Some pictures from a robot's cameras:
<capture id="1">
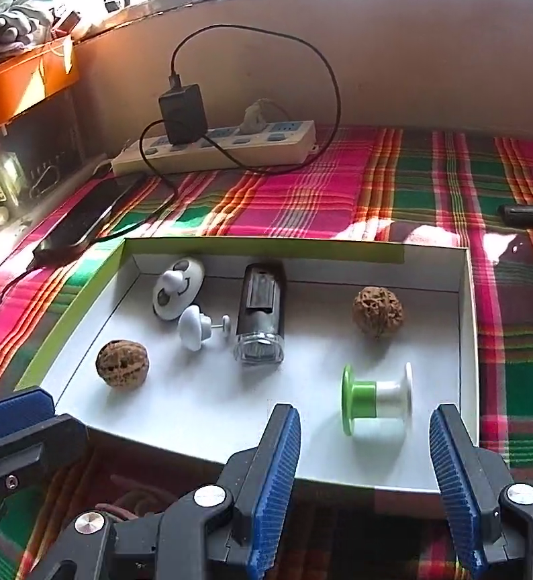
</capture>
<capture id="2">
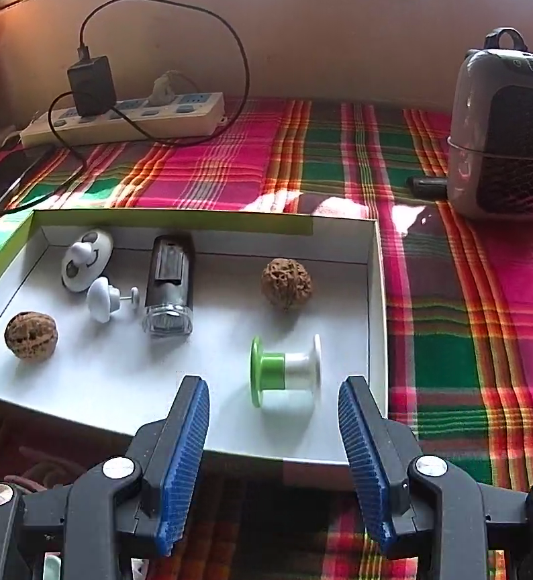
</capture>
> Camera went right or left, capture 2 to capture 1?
Left
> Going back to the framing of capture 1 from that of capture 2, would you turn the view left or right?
Left
